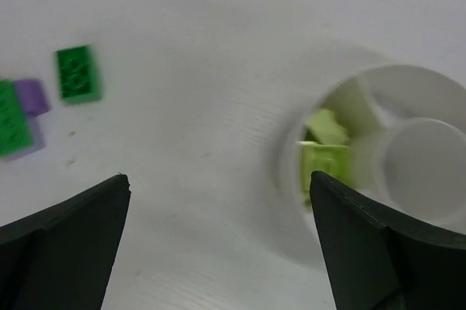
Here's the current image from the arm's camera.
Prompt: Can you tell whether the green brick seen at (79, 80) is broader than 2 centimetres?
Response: yes

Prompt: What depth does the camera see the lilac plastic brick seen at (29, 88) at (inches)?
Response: 11.4 inches

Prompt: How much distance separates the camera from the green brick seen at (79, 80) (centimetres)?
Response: 28.9 centimetres

